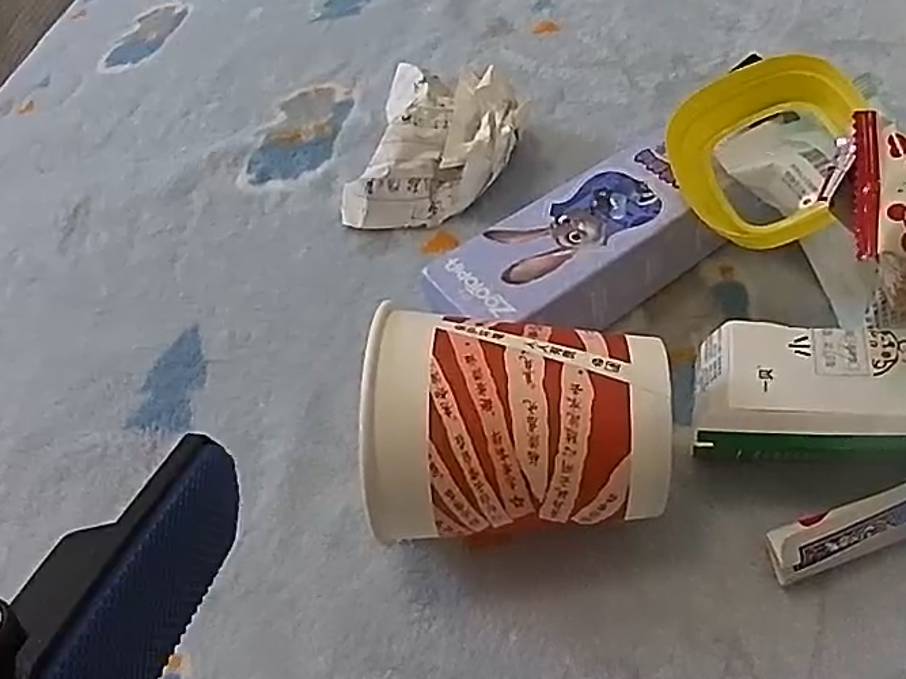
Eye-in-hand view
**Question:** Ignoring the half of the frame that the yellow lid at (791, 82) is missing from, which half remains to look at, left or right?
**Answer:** right

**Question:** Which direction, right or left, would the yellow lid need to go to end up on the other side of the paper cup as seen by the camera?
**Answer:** left

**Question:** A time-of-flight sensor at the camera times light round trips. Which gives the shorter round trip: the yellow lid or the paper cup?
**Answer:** the paper cup

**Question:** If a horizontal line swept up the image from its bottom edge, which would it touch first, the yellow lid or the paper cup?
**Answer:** the paper cup

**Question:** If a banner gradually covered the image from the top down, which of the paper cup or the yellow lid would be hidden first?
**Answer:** the yellow lid

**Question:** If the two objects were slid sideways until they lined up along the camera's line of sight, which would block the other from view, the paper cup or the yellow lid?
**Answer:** the paper cup

